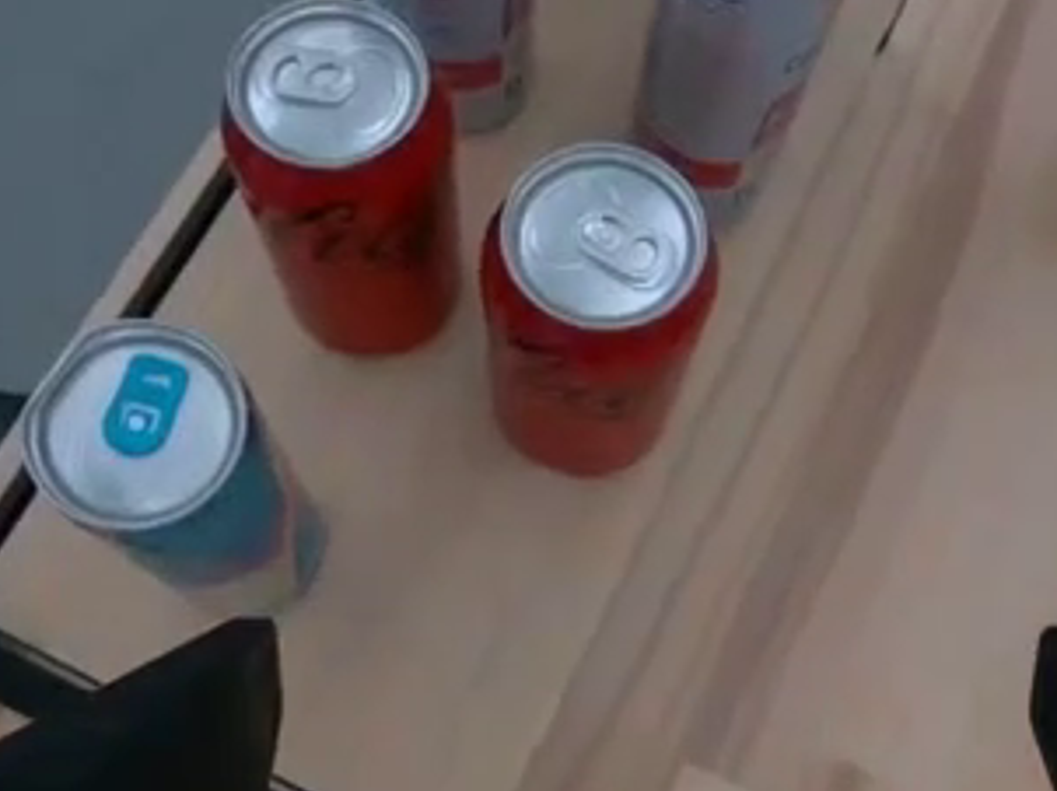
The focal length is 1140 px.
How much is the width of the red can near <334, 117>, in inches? 2.4
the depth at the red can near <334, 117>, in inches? 11.9
